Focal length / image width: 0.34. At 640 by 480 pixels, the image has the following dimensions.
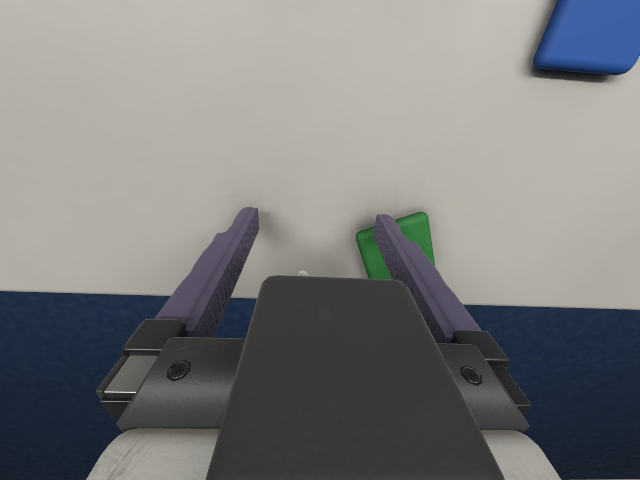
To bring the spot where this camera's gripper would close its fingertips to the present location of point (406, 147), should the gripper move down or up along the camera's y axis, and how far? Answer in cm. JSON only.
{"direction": "up", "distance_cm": 4.8}

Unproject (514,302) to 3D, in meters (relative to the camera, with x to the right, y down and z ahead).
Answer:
(0.186, 0.060, 0.230)

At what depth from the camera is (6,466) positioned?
6.970 ft

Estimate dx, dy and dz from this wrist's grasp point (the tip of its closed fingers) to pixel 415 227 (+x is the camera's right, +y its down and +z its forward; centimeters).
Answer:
(7.1, 0.4, 0.7)

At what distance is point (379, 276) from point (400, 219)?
0.166 feet

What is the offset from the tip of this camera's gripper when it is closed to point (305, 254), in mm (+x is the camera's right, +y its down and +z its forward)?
(-10, 25, 28)

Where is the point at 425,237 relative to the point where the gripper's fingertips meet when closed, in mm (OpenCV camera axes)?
(81, 11, 12)

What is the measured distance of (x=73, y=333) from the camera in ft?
4.290

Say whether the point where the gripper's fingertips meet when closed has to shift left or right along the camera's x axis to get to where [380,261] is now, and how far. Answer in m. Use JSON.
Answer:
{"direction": "right", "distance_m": 0.050}

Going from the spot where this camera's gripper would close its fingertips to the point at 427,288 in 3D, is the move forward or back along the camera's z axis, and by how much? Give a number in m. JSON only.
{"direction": "back", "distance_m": 0.069}

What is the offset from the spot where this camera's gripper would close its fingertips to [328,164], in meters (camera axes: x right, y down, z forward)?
(0.008, -0.038, -0.007)

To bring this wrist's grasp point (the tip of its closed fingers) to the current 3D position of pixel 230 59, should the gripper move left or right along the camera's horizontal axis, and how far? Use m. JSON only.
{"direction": "left", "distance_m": 0.047}

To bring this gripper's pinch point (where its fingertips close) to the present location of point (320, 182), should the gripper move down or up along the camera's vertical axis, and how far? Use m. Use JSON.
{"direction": "up", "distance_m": 0.027}

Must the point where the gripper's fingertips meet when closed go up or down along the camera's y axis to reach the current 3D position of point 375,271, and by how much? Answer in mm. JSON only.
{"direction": "down", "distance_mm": 38}

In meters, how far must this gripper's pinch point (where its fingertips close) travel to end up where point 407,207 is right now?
0.068

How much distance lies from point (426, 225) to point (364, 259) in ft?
0.170

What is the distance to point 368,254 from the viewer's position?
7.32 inches

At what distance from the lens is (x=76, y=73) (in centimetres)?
13.3

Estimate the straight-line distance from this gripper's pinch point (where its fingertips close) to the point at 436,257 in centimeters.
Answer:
10.8

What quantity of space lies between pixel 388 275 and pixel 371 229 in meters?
0.045
